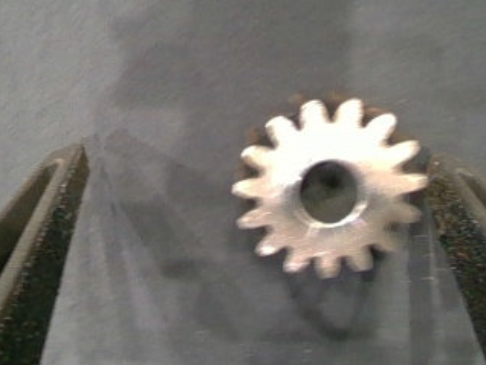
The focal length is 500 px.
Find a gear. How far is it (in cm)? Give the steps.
Position in the image: (341, 145)
Endpoints: (234, 192), (425, 185)
Size in pixels = sqrt((425 - 234)^2 + (192 - 185)^2) = 191 px
Physical size: about 4.6 cm
Depth = focal length * physical size / size in pixels = 500 * 4.6 / 191 = 12.0 cm
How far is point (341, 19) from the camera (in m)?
0.128
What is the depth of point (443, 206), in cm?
11.3
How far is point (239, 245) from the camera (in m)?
0.145
